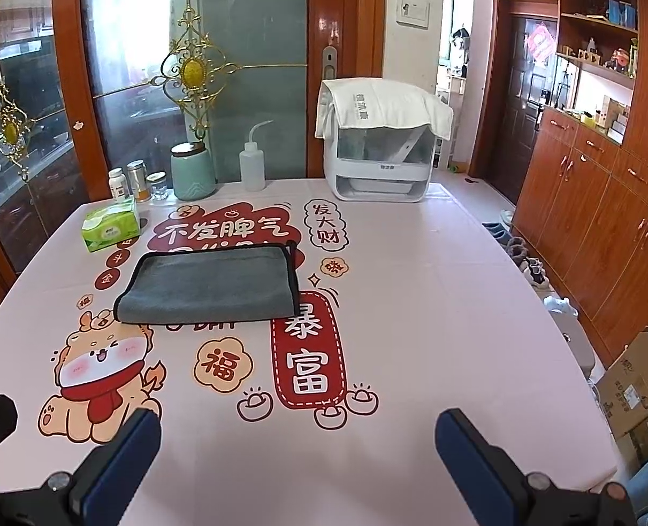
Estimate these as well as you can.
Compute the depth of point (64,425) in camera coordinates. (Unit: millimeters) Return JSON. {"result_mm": 299}
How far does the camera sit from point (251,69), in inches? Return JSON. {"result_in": 29.5}
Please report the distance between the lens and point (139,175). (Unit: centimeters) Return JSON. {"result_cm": 77.3}
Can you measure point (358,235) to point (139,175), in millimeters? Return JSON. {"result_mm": 604}
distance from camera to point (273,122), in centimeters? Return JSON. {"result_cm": 85.4}
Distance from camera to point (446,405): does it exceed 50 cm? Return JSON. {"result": false}
